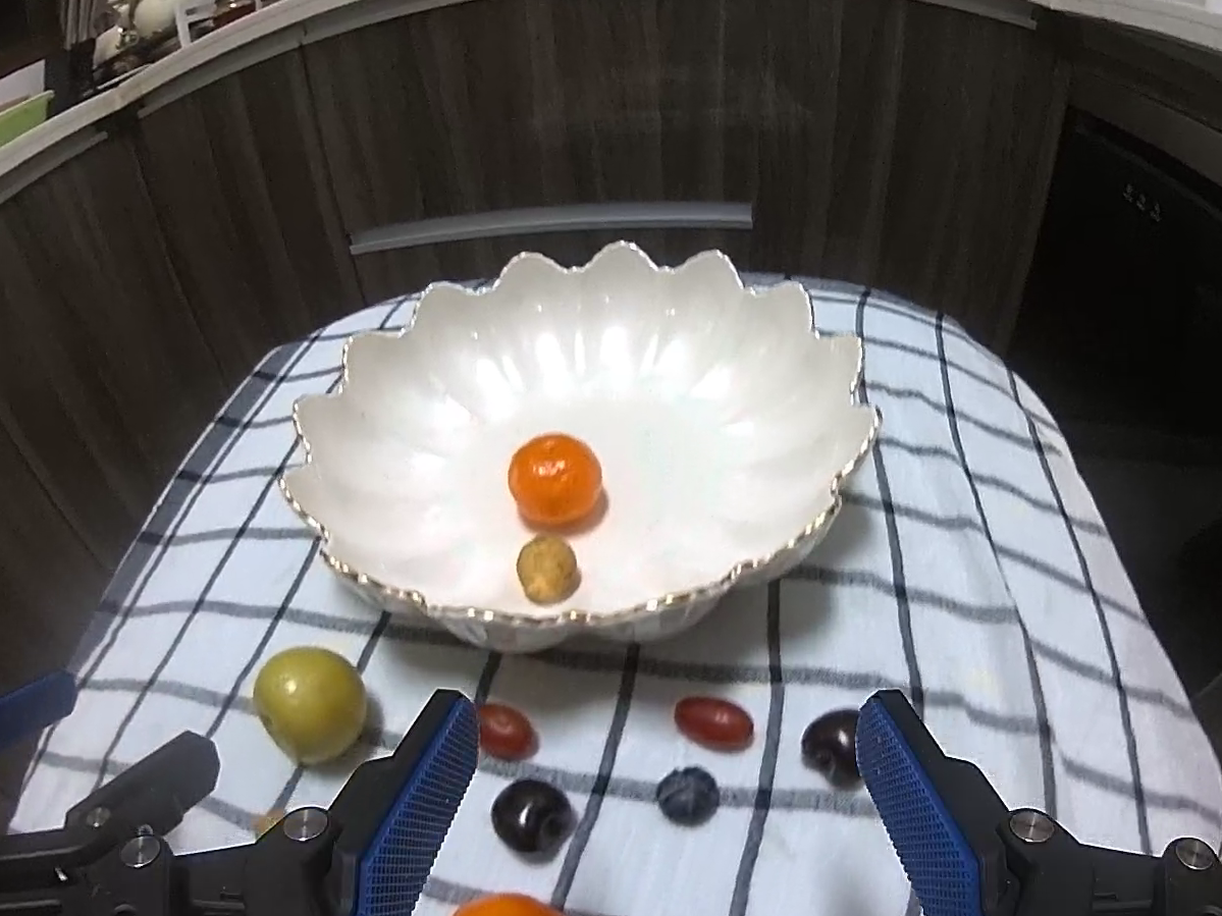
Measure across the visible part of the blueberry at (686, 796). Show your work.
Real size: about 2.2 cm
Edges: (656, 796), (719, 796)
Size in pixels = 719 - 656 = 63 px
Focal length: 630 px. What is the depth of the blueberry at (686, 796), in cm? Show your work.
Distance = focal length * real size / size in pixels = 630 * 2.2 / 63 = 22.0 cm
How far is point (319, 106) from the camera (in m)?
0.61
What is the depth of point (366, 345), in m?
0.32
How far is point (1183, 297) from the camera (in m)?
0.42
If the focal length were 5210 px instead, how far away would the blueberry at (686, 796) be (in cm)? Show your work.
Distance = focal length * real size / size in pixels = 5210 * 2.2 / 63 = 181.9 cm
